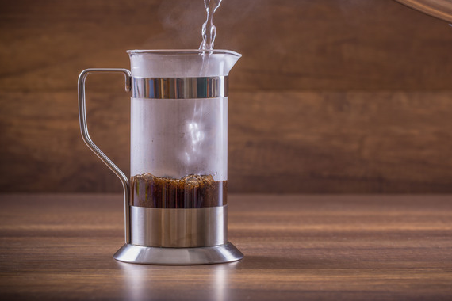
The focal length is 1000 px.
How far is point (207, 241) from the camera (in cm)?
76.9
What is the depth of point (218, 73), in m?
0.78
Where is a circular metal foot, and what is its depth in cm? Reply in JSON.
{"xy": [178, 254], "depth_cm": 75.6}
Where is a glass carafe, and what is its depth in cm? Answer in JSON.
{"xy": [174, 156], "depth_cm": 76.8}
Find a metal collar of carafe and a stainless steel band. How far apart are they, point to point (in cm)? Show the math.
Metal collar of carafe: at (180, 87), depth ≈ 76.2 cm
Stainless steel band: at (178, 226), depth ≈ 76.1 cm
Gap across the image ≈ 10.7 cm
Depth gap = 76.2 - 76.1 = 0.1 cm
Straight-line distance = sqrt(gap across the image^2 + depth gap^2) = sqrt(10.7^2 + 0.1^2) = 10.7 cm
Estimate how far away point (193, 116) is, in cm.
77.4
